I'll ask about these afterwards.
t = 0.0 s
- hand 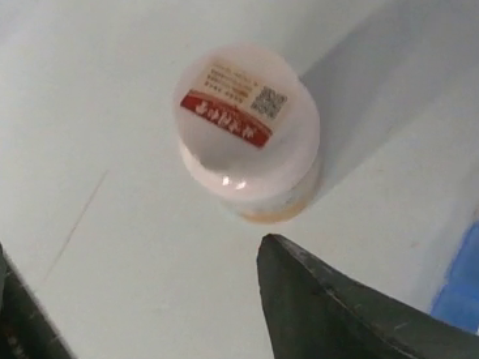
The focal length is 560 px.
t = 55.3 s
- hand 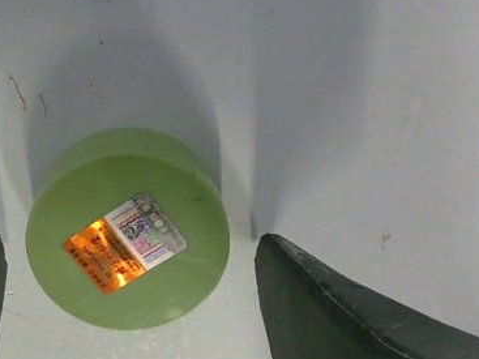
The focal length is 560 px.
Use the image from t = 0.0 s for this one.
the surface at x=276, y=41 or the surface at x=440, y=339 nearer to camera the surface at x=440, y=339
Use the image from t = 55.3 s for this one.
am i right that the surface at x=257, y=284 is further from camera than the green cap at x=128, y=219 yes
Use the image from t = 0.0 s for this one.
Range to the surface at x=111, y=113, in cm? 29.9 centimeters
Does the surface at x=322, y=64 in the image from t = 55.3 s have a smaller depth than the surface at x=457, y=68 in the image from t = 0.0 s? yes
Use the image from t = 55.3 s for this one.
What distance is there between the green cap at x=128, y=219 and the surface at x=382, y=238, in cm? 7.4 centimeters
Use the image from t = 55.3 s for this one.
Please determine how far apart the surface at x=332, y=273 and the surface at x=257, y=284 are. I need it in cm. 4.0 centimeters
